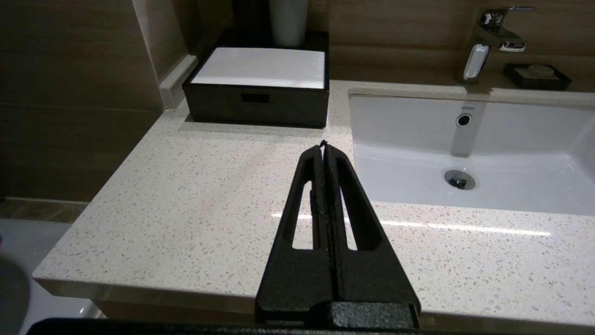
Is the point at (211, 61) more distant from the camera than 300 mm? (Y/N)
Y
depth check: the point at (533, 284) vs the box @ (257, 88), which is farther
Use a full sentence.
Comparing the box @ (257, 88) and the point at (533, 284), the more distant object is the box @ (257, 88).
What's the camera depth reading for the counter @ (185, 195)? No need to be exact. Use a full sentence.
The distance between the lens and the counter @ (185, 195) is 361 mm.
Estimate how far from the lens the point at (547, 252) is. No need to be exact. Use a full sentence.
Along the camera's viewing axis, the point at (547, 252) is 308 mm out.
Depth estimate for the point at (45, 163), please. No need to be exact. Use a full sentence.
The camera is separated from the point at (45, 163) by 625 mm.
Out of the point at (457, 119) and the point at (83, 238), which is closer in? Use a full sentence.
Looking at the point at (457, 119) and the point at (83, 238), what sits nearer the lens is the point at (83, 238).
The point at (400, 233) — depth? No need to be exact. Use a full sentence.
The point at (400, 233) lies at roughly 323 mm from the camera.
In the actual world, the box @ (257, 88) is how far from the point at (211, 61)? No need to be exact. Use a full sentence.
distance from the box @ (257, 88) to the point at (211, 61) is roughly 124 mm
